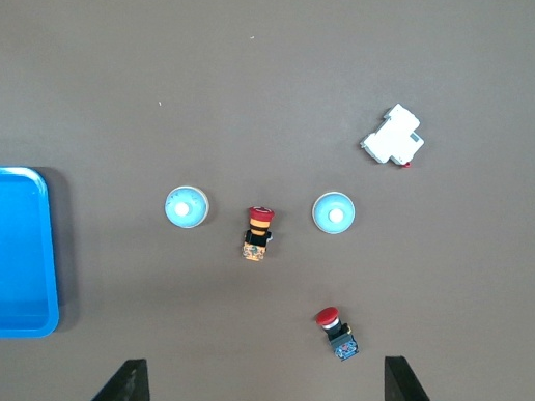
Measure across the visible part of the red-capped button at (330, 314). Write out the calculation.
True size ≈ 3.9 cm
Opposite edges: (316, 322), (338, 311)
Size in the image = √((338 − 316)² + (322 − 311)²) = 25 px
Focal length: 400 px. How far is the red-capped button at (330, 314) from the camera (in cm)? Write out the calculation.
Distance from the camera = focal length × true size / size in the image = 400 × 3.9 / 25 = 62.4 cm
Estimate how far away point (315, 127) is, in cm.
60.1
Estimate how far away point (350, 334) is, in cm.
62.4
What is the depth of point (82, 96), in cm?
59.3
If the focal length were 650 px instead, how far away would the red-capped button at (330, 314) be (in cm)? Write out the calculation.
Distance from the camera = focal length × true size / size in the image = 650 × 3.9 / 25 = 101.4 cm
